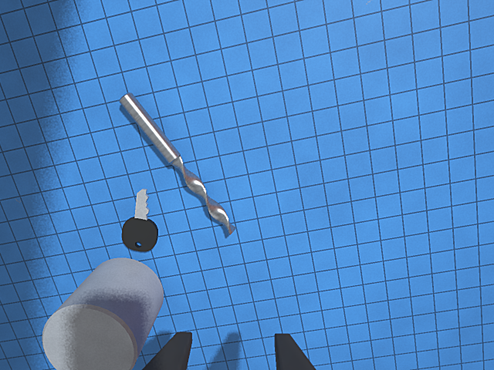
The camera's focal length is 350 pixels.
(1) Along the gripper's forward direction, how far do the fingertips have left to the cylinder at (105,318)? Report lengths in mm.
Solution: 12 millimetres
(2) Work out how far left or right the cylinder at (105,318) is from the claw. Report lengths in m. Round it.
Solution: left by 0.06 metres
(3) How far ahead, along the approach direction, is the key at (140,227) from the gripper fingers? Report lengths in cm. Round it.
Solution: 6 centimetres
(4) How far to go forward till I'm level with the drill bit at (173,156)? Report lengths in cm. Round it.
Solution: 5 centimetres
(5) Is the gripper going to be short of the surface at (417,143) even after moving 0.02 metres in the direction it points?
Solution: yes
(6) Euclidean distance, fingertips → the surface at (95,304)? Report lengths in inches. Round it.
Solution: 3 inches
